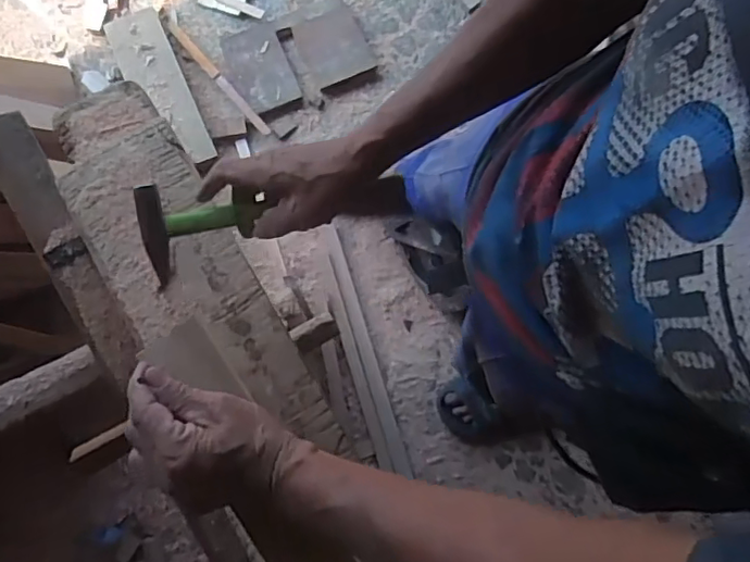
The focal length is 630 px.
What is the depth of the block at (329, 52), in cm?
143.9
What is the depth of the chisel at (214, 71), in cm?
141.8
